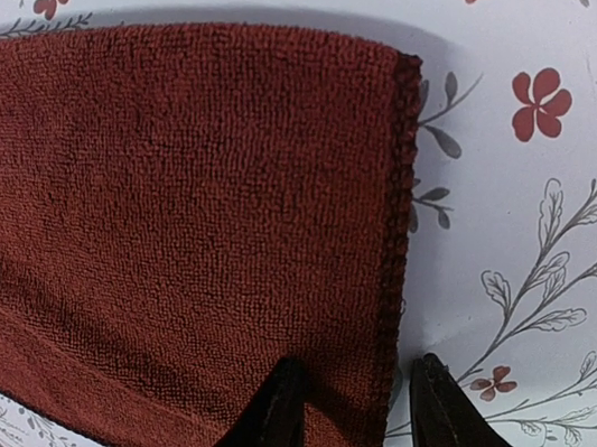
To aim directly at the reddish-brown towel near (201, 183), the end effector must shift, in its own camera frame, up.
Lining my fingers up with the reddish-brown towel near (201, 183) takes a sideways move of 3.4 cm left.
Ignoring sideways offset, the reddish-brown towel near (201, 183) is ahead of the fingertips along the approach axis by 0.8 cm.
